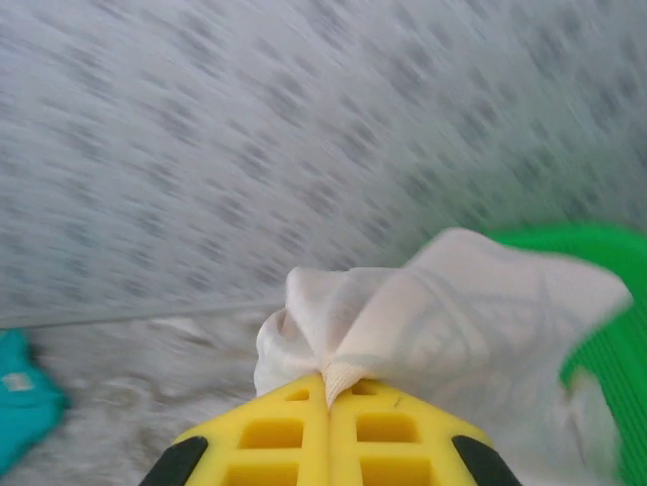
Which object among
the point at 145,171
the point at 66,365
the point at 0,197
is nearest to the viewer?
the point at 145,171

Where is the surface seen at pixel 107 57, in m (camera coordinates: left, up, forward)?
(0.197, 0.169, 0.354)

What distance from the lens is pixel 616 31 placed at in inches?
12.19

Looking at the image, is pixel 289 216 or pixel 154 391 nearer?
pixel 289 216

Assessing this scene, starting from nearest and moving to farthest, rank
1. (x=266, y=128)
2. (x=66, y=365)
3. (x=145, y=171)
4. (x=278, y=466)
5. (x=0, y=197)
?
(x=278, y=466) → (x=266, y=128) → (x=145, y=171) → (x=0, y=197) → (x=66, y=365)

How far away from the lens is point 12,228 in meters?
0.544

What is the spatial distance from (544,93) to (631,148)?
0.118 metres

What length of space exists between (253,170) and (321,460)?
0.407 meters

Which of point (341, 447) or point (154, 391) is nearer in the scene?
point (341, 447)

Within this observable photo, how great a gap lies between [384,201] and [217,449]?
41.8 centimetres

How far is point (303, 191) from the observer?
1.507ft

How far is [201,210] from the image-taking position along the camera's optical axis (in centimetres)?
49.3

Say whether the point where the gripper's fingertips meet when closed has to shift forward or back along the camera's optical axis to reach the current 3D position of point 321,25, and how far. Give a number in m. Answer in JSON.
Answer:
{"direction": "forward", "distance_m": 0.229}

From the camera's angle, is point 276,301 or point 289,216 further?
point 276,301

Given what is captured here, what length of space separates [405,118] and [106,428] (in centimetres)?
54.1

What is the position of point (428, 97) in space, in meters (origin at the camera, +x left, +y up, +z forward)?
(-0.095, 0.134, 0.362)

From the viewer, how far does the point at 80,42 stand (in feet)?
1.133

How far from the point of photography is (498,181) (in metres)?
0.428

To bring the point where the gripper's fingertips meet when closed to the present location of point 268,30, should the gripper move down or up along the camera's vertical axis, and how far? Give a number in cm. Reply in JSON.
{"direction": "up", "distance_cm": 21.3}

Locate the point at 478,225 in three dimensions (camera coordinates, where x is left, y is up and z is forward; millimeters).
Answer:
(-187, 22, 479)

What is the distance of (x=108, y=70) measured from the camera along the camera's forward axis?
363 mm

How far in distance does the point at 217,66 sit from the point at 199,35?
2.8 centimetres

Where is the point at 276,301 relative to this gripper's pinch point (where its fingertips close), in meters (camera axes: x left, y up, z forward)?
(0.074, -0.051, 0.499)

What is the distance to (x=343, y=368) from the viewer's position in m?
0.083

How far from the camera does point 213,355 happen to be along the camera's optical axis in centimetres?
55.6

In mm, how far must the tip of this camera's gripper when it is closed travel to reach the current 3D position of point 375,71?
318

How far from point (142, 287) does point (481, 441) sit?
0.655 m
